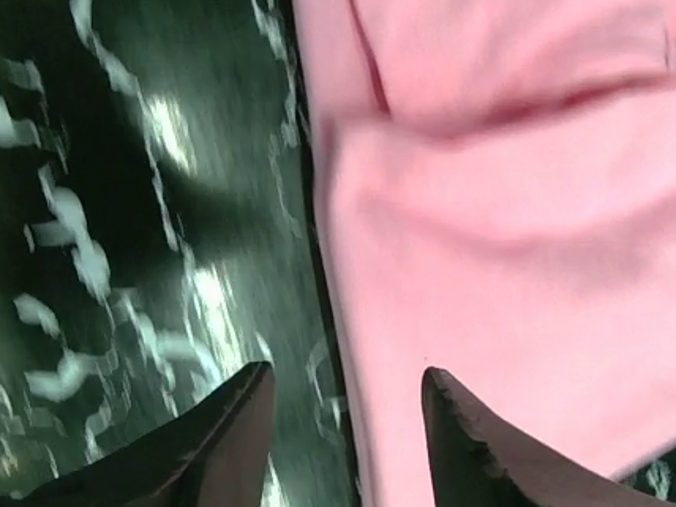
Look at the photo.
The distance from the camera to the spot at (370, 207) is 20 cm.
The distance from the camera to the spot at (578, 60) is 21 cm.
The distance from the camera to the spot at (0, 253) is 16 cm.
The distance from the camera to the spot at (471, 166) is 20 cm.
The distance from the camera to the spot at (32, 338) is 17 cm.
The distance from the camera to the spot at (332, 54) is 18 cm.
